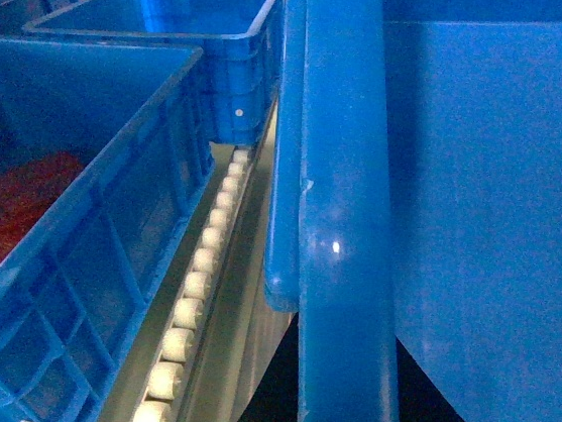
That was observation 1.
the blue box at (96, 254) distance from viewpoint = 0.311 m
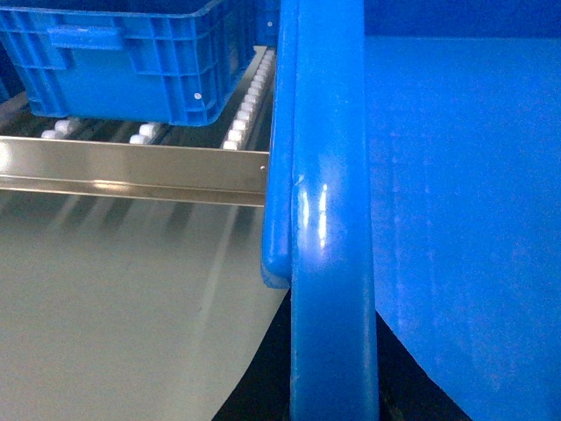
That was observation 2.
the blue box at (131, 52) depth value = 0.522 m
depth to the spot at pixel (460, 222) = 0.235 m
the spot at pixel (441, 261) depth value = 0.226 m
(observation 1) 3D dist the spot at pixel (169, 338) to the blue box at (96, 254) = 0.116 m
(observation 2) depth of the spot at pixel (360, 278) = 0.065 m
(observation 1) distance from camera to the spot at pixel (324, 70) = 0.078 m
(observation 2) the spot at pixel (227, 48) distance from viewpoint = 0.628 m
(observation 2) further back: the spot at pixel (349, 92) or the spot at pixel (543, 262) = the spot at pixel (543, 262)
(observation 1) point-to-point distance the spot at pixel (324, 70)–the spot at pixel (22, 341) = 0.250 m
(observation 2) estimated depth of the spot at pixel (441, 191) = 0.241 m
